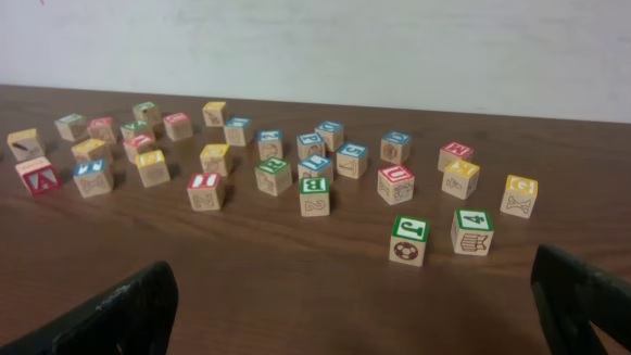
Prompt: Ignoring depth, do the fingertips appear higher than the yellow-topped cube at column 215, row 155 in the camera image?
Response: no

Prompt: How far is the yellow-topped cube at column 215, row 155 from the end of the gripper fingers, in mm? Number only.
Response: 368

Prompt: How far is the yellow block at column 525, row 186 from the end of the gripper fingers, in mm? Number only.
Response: 332

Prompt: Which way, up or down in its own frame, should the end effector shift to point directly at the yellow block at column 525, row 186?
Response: down

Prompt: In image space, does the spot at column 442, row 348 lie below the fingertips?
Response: yes

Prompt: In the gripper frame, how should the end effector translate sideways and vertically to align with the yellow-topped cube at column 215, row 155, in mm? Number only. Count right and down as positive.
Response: (-158, 104)

